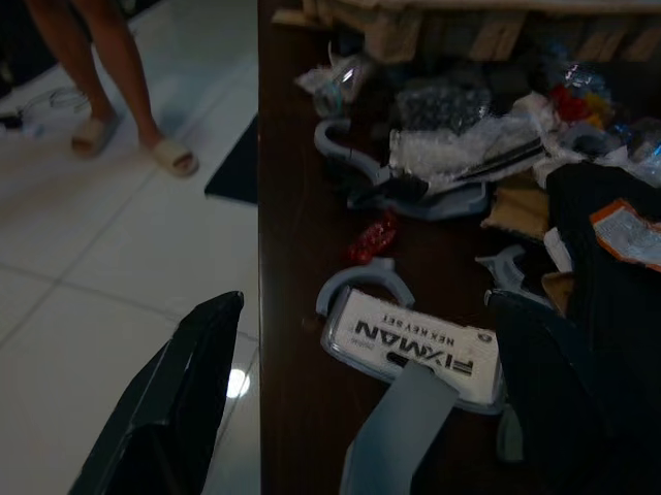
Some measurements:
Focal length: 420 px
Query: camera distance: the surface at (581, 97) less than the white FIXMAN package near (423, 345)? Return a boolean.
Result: false
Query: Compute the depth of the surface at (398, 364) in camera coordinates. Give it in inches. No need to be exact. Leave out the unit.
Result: 9
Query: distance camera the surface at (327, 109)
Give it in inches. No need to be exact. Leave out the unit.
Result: 15
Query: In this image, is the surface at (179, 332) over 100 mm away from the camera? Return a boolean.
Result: false
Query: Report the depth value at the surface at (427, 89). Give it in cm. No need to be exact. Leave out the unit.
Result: 30
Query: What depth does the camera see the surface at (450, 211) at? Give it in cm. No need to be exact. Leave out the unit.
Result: 31
